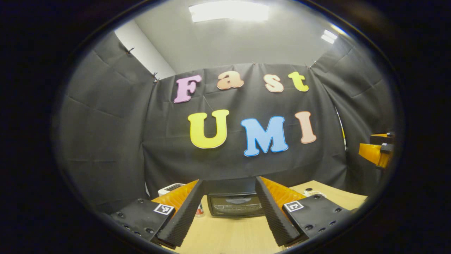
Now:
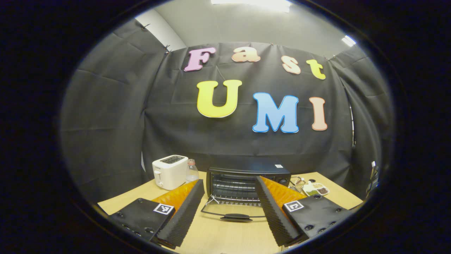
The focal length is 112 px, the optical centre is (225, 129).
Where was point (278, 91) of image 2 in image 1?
[264, 113]
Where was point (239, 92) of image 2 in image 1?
[227, 121]
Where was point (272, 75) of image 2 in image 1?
[257, 98]
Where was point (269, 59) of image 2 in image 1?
[252, 82]
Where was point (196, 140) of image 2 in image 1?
[195, 169]
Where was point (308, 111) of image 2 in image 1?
[295, 127]
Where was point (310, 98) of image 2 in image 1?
[295, 114]
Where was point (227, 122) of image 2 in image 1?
[220, 151]
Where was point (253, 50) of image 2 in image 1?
[236, 75]
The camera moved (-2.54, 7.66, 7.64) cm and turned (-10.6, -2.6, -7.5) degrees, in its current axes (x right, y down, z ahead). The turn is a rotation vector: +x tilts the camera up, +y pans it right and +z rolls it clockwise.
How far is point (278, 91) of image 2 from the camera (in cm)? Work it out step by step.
In image 1: (264, 113)
Lens distortion: too large to triangulate
Depth ≈ 74.7 cm
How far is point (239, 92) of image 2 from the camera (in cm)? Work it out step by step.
In image 1: (227, 121)
Lens distortion: too large to triangulate
Depth ≈ 78.4 cm
